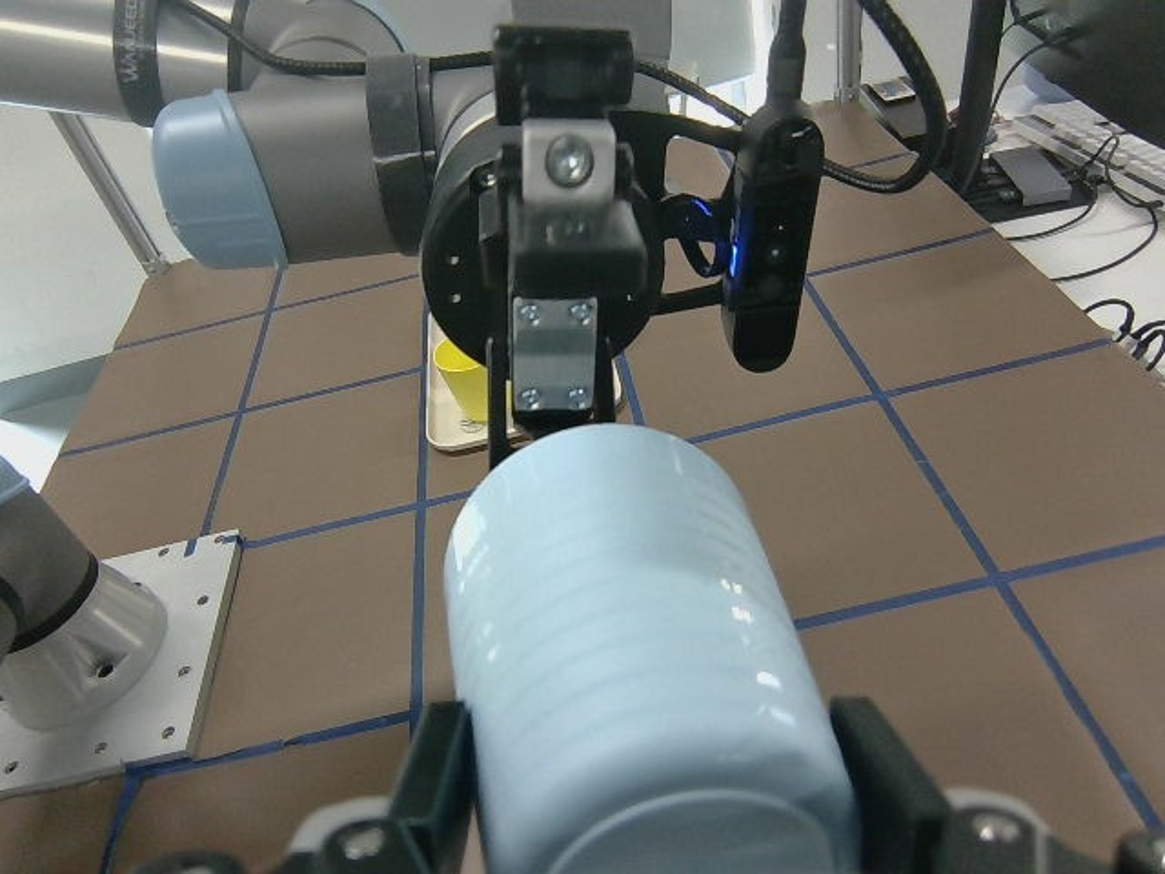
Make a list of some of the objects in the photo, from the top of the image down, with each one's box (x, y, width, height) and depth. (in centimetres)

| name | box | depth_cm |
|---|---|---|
| white keyboard | [1012, 102, 153, 98] | 121.5 |
| beige tray | [426, 317, 198, 136] | 93.7 |
| yellow cup | [433, 339, 55, 83] | 89.1 |

